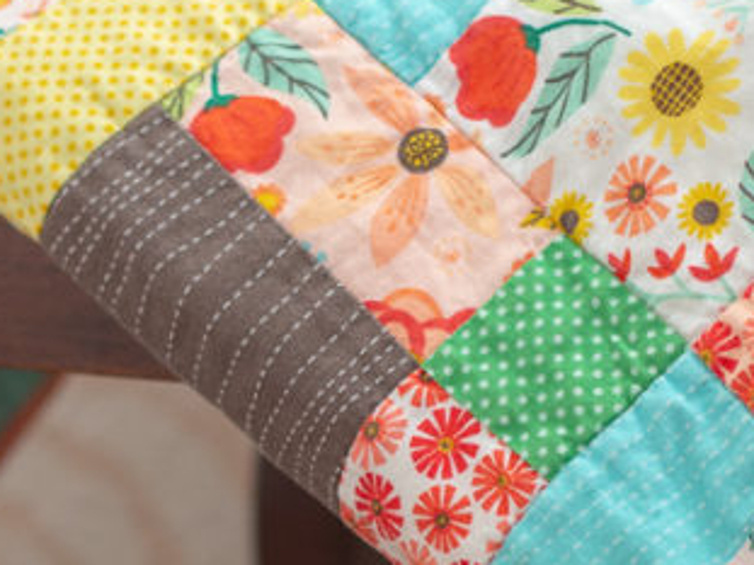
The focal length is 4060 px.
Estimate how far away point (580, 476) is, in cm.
96.2
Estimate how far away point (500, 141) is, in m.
0.993
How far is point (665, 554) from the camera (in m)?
0.947
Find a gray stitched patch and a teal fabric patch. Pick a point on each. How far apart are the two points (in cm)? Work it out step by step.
Gray stitched patch: pixel (224, 297), depth ≈ 100.6 cm
Teal fabric patch: pixel (631, 537), depth ≈ 95.0 cm
Gap across the image ≈ 11.3 cm
Depth gap = 100.6 - 95.0 = 5.6 cm
Total distance = sqrt(gap across the image^2 + depth gap^2) = sqrt(11.3^2 + 5.6^2) = 12.6 cm
